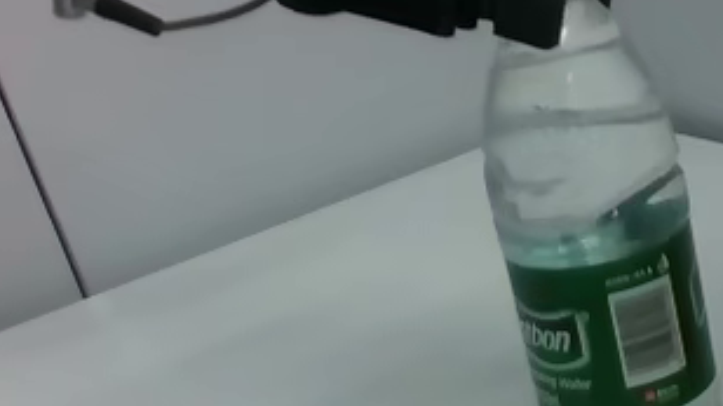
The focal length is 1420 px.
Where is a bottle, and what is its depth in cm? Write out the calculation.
Position in the image: (590, 200)
Edge pixels: (499, 232), (685, 193)
Size in pixels = √((685 − 499)² + (232 − 193)²) = 190 px
Physical size ≈ 6.1 cm
Distance = focal length × physical size / size in pixels = 1420 × 6.1 / 190 = 45.6 cm
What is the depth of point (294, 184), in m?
0.919
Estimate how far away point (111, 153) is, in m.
0.857
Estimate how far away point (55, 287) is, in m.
0.863
